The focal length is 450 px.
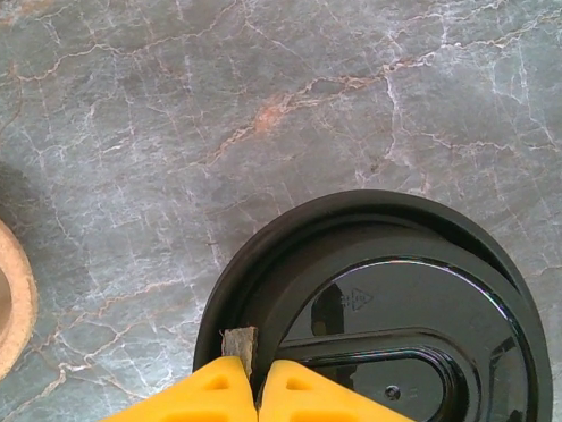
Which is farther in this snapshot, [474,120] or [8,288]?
[474,120]

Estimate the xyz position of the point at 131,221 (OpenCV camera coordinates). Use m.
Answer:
(-0.070, 0.005, 0.203)

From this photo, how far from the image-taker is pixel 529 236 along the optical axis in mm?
237

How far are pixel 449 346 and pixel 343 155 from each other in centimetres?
13.2

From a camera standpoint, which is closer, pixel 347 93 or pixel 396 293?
pixel 396 293

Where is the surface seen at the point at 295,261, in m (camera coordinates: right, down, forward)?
(0.003, 0.011, 0.098)

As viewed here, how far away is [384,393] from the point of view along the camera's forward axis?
101mm

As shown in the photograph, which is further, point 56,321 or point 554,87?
point 554,87

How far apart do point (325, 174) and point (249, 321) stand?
13.1 cm

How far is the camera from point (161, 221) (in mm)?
206

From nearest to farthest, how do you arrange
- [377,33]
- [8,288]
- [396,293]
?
[396,293] < [8,288] < [377,33]

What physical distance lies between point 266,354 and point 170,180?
0.135 meters

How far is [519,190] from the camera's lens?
23.5cm

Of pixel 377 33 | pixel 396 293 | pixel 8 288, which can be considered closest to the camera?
pixel 396 293

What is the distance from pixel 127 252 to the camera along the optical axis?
0.203 meters

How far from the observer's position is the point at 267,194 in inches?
8.40

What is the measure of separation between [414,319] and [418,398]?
0.020 meters

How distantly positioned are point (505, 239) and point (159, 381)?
7.37 inches

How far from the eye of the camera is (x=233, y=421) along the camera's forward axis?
67 mm

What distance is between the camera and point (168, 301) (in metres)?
0.207

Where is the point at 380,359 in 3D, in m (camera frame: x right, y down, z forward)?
(0.022, 0.032, 0.098)

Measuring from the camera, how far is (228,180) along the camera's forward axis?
0.689 feet

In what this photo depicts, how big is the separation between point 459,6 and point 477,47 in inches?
0.86
